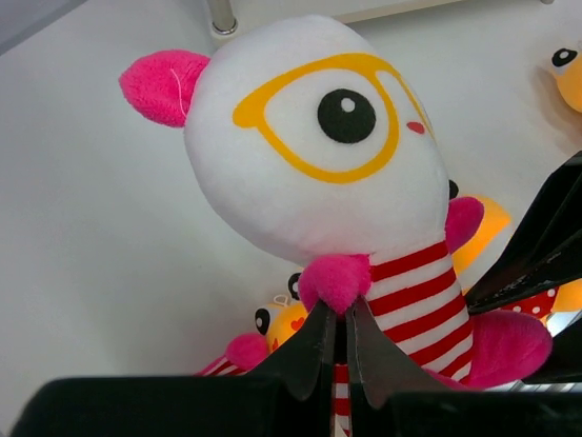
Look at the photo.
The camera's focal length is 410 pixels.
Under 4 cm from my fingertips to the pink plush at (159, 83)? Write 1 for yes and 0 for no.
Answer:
0
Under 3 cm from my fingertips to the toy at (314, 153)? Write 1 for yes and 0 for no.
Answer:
0
